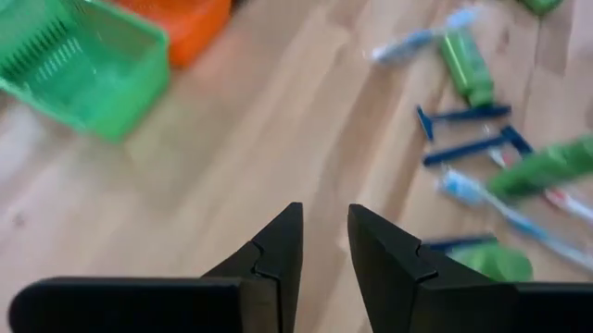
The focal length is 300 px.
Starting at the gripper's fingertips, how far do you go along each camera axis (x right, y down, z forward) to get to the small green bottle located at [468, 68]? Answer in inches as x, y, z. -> (7.1, -5.2, 8.9)
